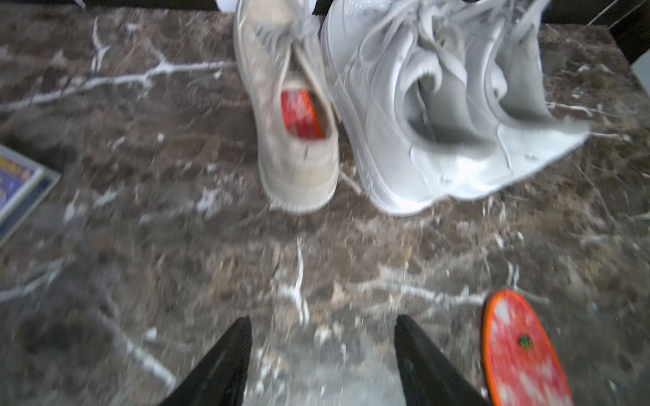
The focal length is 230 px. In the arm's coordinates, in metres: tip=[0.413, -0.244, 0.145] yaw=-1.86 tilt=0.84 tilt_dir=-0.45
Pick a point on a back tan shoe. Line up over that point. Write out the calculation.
Back tan shoe: at (299, 140)
Where the gripper would land: (295, 305)
Offset right in the image ≈ -0.009 m
Offset up in the image ≈ 0.107 m
Image right, in the arm's axes = (cos(yaw), sin(yaw)) = (cos(-1.86), sin(-1.86)) = (-0.285, -0.958)
Image up, in the arm's axes = (-sin(yaw), cos(yaw)) = (0.958, -0.285)
Move = offset right × image right + offset up × image up = -0.009 × (-0.285, -0.958) + 0.107 × (0.958, -0.285) = (0.105, -0.022) m
Target = tip + move = (0.413, -0.244) + (0.105, -0.022) = (0.518, -0.266) m
Distance to move = √(0.105² + (-0.022)²) = 0.107 m
Lined up already (within 0.02 m)? 0.107 ≥ 0.02, so no
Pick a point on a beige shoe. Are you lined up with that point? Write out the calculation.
Beige shoe: at (299, 168)
Where the gripper would land: (295, 305)
Offset right in the image ≈ -0.007 m
Offset up in the image ≈ 0.094 m
Image right, in the arm's axes = (cos(yaw), sin(yaw)) = (cos(-1.86), sin(-1.86)) = (-0.285, -0.958)
Image up, in the arm's axes = (-sin(yaw), cos(yaw)) = (0.958, -0.285)
Move = offset right × image right + offset up × image up = -0.007 × (-0.285, -0.958) + 0.094 × (0.958, -0.285) = (0.092, -0.020) m
Target = tip + move = (0.413, -0.244) + (0.092, -0.020) = (0.505, -0.264) m
Distance to move = √(0.092² + (-0.020)²) = 0.094 m
Lined up (within 0.02 m)? 0.094 ≥ 0.02, so no
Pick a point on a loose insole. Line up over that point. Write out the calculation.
Loose insole: at (520, 351)
Where the gripper would land: (295, 305)
Offset right in the image ≈ 0.222 m
Offset up in the image ≈ -0.041 m
Image right, in the arm's axes = (cos(yaw), sin(yaw)) = (cos(-1.86), sin(-1.86)) = (-0.285, -0.958)
Image up, in the arm's axes = (-sin(yaw), cos(yaw)) = (0.958, -0.285)
Move = offset right × image right + offset up × image up = 0.222 × (-0.285, -0.958) + (-0.041) × (0.958, -0.285) = (-0.103, -0.201) m
Target = tip + move = (0.413, -0.244) + (-0.103, -0.201) = (0.310, -0.445) m
Distance to move = √((-0.103)² + (-0.201)²) = 0.226 m
Lined up already (within 0.02 m)? 0.226 ≥ 0.02, so no
